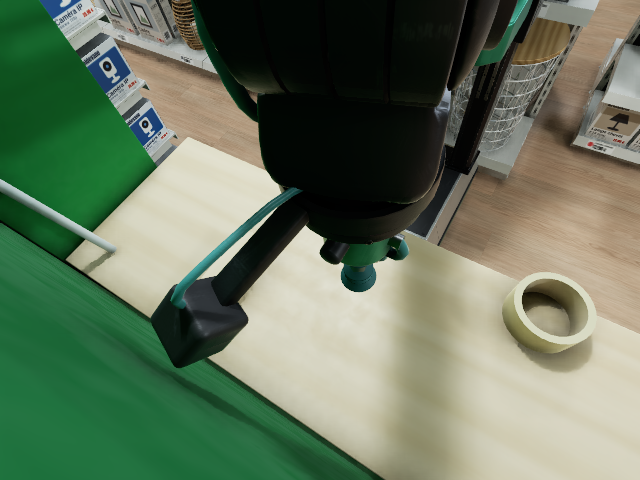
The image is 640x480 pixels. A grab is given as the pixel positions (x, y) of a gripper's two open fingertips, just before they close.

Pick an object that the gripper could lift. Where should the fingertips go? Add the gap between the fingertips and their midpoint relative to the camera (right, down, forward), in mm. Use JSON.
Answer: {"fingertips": [[559, 330], [581, 352]], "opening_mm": 33, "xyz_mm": [316, 127, 466]}

